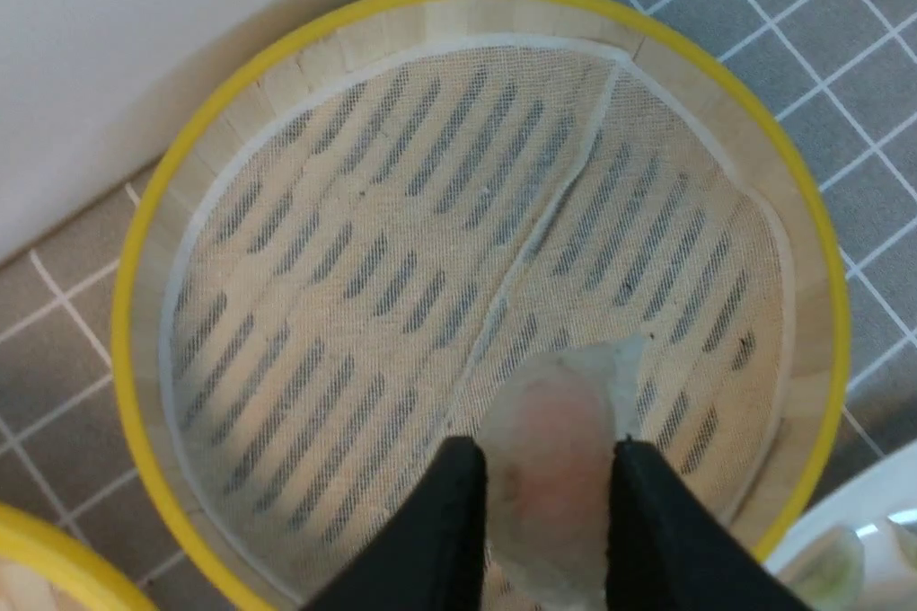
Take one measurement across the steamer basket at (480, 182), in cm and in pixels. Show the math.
True size ≈ 26.9 cm
Edges: (113, 322), (835, 244)
Size in pixels = √((835 - 113)² + (322 - 244)²) = 726 px
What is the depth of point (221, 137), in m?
0.318
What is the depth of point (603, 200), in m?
0.335
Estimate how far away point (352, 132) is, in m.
0.329
